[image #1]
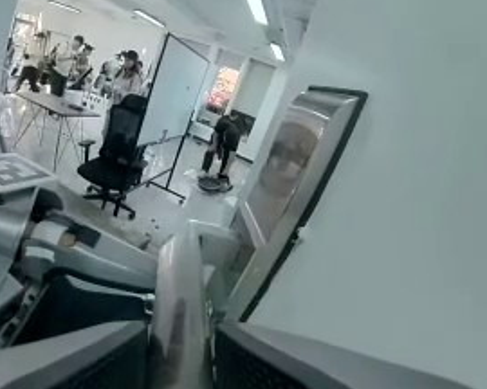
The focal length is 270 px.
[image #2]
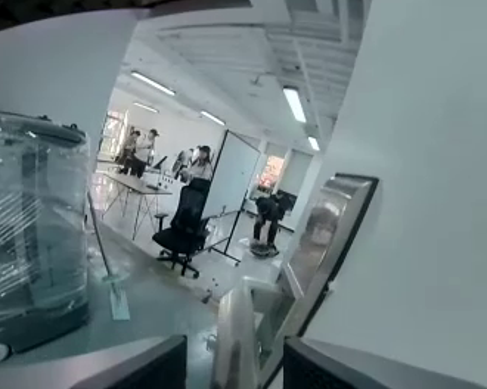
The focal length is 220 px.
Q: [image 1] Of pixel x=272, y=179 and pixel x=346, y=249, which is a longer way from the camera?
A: pixel x=272, y=179
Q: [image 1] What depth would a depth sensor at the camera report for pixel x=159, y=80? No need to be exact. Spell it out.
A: one thousand eight hundred seventy-seven millimetres
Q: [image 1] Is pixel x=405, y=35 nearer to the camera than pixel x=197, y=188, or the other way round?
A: pixel x=405, y=35
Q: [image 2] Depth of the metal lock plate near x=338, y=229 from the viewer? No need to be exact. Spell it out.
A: one hundred fifty-nine millimetres
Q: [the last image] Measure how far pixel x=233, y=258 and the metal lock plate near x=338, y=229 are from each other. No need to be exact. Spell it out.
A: three thousand four hundred twelve millimetres
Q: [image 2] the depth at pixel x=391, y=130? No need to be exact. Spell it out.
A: one hundred forty-five millimetres
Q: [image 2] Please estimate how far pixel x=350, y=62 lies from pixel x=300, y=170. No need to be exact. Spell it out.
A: two thousand seven hundred sixty-nine millimetres
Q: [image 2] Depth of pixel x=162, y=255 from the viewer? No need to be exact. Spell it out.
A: two thousand six hundred thirty-three millimetres
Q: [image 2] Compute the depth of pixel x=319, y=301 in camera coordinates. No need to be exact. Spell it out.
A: one hundred fifty-six millimetres
